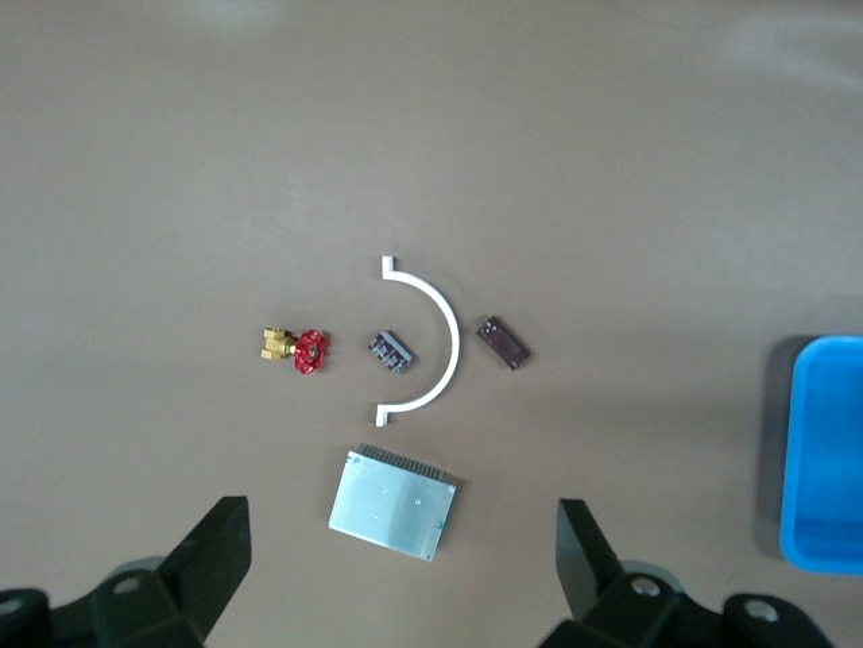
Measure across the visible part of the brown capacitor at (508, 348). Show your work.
Actual span ≈ 6.4 cm
Endpoints: (483, 322), (523, 363)
Span in the image = √((523 - 483)² + (363 - 322)²) = 57 px
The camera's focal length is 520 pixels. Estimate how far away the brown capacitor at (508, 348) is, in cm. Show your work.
Depth = focal length × actual span / span in the image = 520 × 6.4 / 57 = 58.4 cm
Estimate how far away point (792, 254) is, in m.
0.57
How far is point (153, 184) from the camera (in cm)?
63.5
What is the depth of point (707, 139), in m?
0.57
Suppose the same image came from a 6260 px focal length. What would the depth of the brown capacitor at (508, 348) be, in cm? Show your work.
Depth = focal length × actual span / span in the image = 6260 × 6.4 / 57 = 702.9 cm
